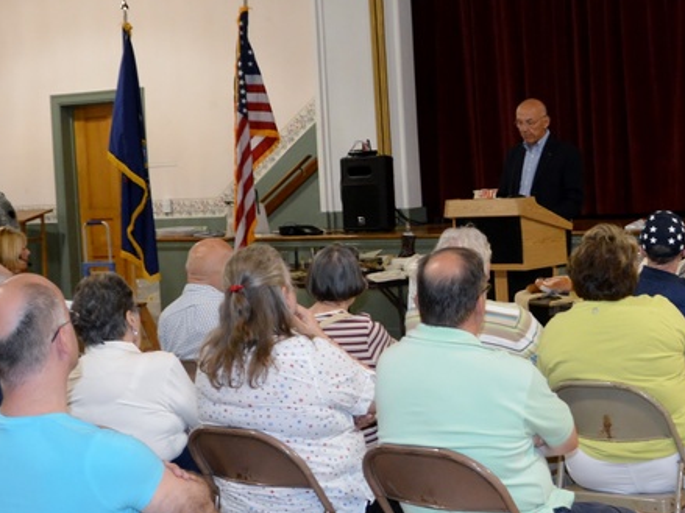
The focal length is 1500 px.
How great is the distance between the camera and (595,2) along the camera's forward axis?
10.0 metres

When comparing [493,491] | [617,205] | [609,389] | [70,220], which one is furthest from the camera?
[70,220]

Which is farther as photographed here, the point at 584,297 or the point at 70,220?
the point at 70,220

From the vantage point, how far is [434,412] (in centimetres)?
363

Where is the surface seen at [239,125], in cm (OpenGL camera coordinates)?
(-66, 84, -961)

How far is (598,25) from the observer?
1002 cm

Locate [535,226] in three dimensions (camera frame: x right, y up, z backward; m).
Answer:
(0.97, 0.15, -7.54)

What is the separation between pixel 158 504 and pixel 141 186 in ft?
20.3

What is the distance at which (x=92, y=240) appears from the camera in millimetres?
12379

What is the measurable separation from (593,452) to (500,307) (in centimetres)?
61

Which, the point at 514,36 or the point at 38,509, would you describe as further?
the point at 514,36

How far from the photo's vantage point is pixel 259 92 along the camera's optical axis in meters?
9.75

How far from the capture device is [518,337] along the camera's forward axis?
4.78 metres

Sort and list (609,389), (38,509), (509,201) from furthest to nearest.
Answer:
1. (509,201)
2. (609,389)
3. (38,509)

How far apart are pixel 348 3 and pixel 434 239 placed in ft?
6.40

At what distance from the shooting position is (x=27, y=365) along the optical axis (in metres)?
2.87

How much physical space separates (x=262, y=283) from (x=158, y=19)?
8.09 meters

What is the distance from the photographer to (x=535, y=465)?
3671 mm

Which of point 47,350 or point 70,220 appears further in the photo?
point 70,220

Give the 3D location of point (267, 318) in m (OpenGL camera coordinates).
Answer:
(-0.20, -0.17, -3.97)

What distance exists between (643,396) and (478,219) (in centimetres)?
340

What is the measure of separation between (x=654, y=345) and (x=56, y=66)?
8822 millimetres

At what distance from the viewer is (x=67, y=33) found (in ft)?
40.2
